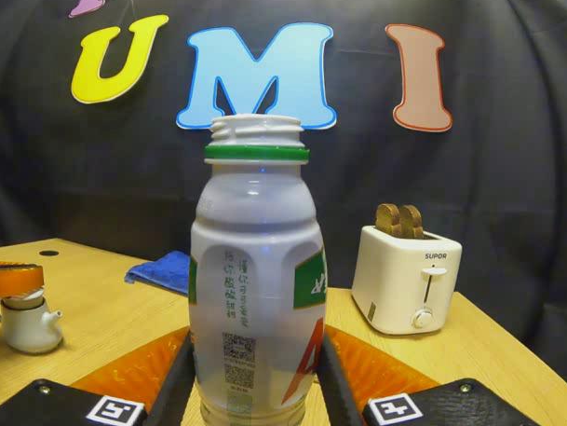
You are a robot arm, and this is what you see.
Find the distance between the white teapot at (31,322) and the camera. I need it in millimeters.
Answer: about 220 millimeters
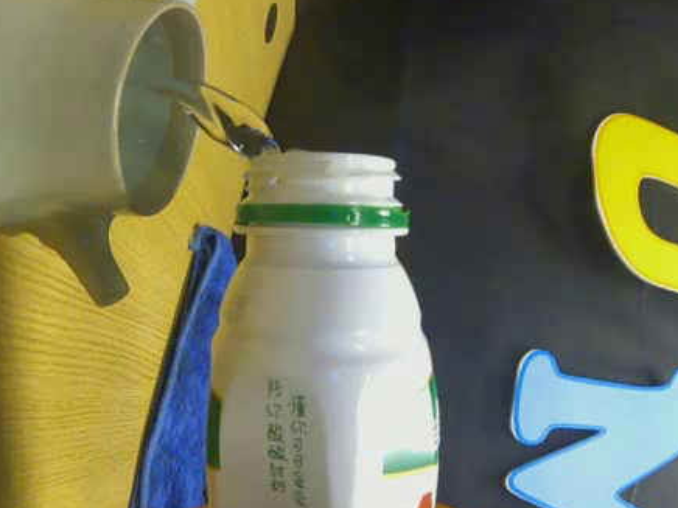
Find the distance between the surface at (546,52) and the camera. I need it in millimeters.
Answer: about 682 millimeters
